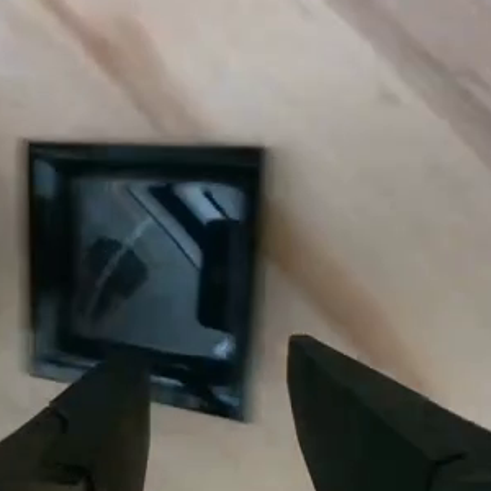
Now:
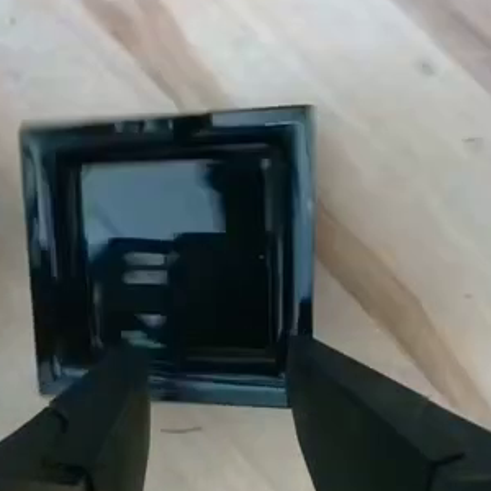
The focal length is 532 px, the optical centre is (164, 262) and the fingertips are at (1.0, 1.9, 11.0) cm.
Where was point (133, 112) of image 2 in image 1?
[118, 135]
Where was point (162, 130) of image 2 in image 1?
[137, 155]
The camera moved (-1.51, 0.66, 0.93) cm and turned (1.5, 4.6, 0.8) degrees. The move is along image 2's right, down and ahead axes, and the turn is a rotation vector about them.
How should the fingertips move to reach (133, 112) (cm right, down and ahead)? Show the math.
In image 1: (118, 135)
Lens distortion: small
With the camera's turn undone = (118, 135) rotated by (-1.5, -4.6, -0.8) degrees = (73, 149)
Parallax in x = 73 - 133 = -60 px
Pixels from centre = 73 - 164 = -91 px
Depth = (focal length * move right - pixels from centre * move ahead) / parallax = (532 * (-1.51) - (-91) * 0.93) / (-60) = (-803.32 - (-84.63)) / (-60) = -718.69 / (-60) = 12.0 cm
Right of the camera = (x - centre x) * depth / focal length = (133 - 164) * 12.0 / 532 = -0.7 cm
Down from the camera = (y - centre y) * depth / focal length = (112 - 262) * 12.0 / 532 = -3.4 cm
Offset = (right, down, depth) - fingertips = (-0.7, -3.4, 12.0) - (1.0, 1.9, 11.0) = (-1.7, -5.3, 1.0) cm
Would closing now pinch that exact spot? no
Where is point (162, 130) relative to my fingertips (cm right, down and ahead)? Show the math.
In image 1: (137, 155)
Lens distortion: small
With the camera's turn undone = (137, 155) rotated by (-1.5, -4.6, -0.8) degrees = (93, 169)
Parallax in x = 93 - 162 = -69 px
Pixels from centre = 93 - 164 = -71 px
Depth = (focal length * move right - pixels from centre * move ahead) / parallax = (532 * (-1.51) - (-71) * 0.93) / (-69) = (-803.32 - (-66.03)) / (-69) = -737.29 / (-69) = 10.7 cm
Right of the camera = (x - centre x) * depth / focal length = (162 - 164) * 10.7 / 532 = 0.0 cm
Down from the camera = (y - centre y) * depth / focal length = (130 - 262) * 10.7 / 532 = -2.7 cm
Offset = (right, down, depth) - fingertips = (0.0, -2.7, 10.7) - (1.0, 1.9, 11.0) = (-1.0, -4.6, -0.3) cm
Would closing now pinch that exact spot? no
